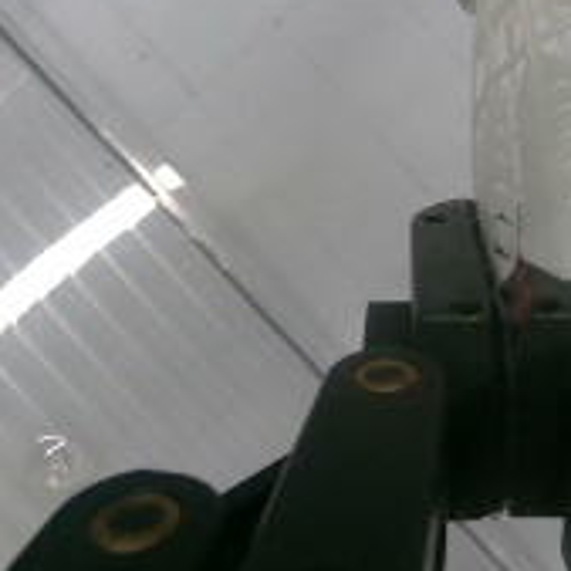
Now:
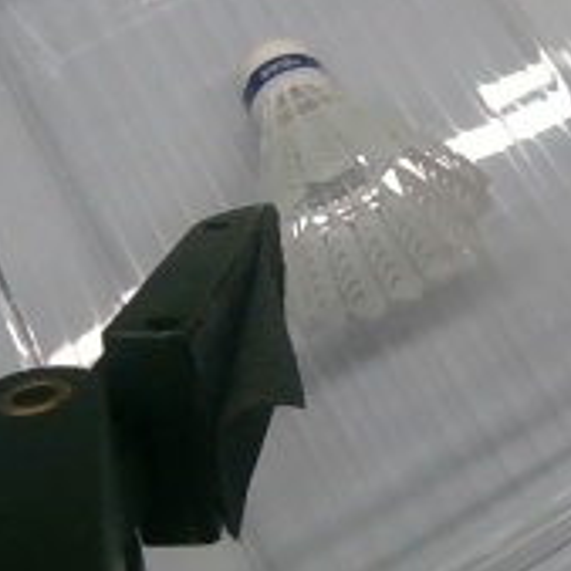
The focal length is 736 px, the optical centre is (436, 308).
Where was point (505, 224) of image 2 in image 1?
hidden
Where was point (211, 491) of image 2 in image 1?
on the gripper
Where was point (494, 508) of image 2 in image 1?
out of view
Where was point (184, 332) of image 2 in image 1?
on the gripper
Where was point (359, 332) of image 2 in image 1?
out of view
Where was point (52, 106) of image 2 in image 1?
out of view
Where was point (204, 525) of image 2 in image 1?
on the gripper
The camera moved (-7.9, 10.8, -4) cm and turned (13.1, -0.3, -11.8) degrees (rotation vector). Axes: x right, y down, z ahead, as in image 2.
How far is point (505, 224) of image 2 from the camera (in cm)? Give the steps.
Match in image 1: hidden, so can't triangulate
Estimated depth ~ 22.1 cm
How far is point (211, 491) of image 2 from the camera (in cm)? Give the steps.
Match in image 1: it moves with the camera, so can't triangulate
Estimated depth ~ 8.3 cm
